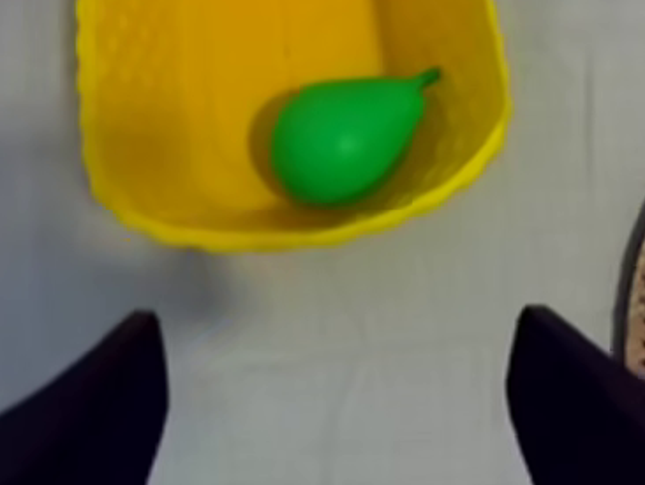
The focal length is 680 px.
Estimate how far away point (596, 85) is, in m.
0.407
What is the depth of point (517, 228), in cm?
40.1
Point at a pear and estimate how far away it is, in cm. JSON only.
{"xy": [344, 138], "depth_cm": 33.7}
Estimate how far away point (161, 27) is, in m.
0.382
